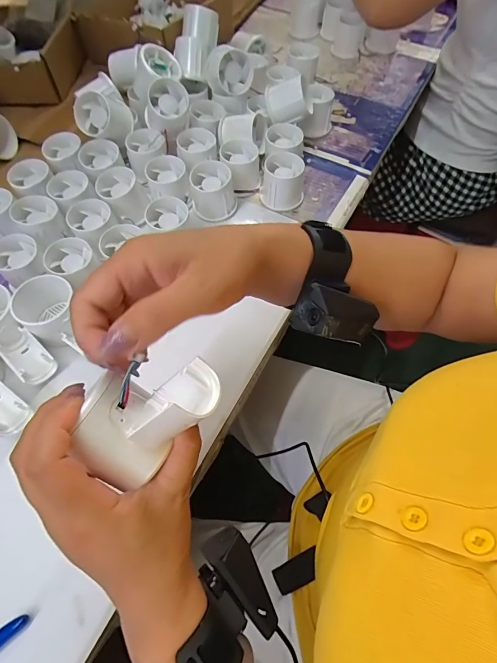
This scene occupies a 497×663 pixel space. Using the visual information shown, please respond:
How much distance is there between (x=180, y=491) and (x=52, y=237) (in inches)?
13.53

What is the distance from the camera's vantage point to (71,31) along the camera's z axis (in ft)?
1.998

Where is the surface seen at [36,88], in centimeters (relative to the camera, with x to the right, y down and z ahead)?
(-33.3, -38.0, 56.8)

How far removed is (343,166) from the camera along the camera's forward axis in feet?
1.737

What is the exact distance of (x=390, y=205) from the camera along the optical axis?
2.552 feet

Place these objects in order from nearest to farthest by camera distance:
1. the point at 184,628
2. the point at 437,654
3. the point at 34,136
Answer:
the point at 437,654 < the point at 184,628 < the point at 34,136

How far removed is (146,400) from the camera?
226 millimetres

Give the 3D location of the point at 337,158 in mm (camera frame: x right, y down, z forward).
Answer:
(132, -257, 539)

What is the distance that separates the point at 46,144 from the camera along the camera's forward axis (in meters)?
0.487

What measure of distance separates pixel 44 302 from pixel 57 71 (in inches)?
20.08

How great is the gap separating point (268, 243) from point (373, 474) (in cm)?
15.8

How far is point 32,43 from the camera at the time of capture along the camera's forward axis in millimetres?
632

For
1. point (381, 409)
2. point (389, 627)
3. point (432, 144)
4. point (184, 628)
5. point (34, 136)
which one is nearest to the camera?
point (389, 627)

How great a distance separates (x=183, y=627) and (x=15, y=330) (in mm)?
316

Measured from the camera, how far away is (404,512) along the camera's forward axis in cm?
19.6

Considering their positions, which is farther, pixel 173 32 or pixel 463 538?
pixel 173 32

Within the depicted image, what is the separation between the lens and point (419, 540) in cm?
18.2

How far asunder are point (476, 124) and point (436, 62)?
0.150 meters

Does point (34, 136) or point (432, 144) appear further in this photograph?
point (432, 144)

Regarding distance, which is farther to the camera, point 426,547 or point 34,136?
point 34,136

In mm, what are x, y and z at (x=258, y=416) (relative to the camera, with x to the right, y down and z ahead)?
(16, 127, 544)

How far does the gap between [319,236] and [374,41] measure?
646 millimetres

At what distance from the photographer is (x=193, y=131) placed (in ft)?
1.591
